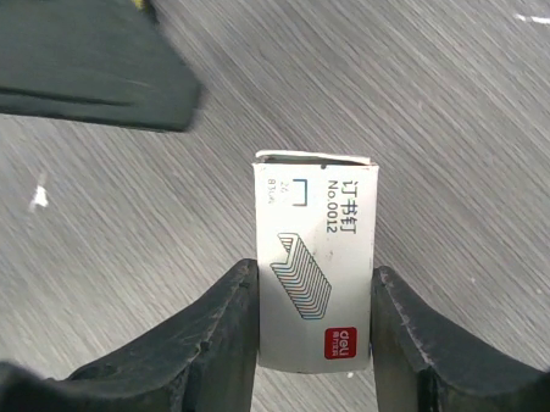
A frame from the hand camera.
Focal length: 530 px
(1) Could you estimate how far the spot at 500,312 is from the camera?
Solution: It's about 25.3 cm away.
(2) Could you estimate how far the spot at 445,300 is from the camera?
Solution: It's about 25.9 cm away.
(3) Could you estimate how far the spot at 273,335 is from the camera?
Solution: It's about 13.7 cm away.
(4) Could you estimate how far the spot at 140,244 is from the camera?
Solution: It's about 29.3 cm away.
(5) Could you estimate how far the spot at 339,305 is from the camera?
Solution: It's about 13.4 cm away.
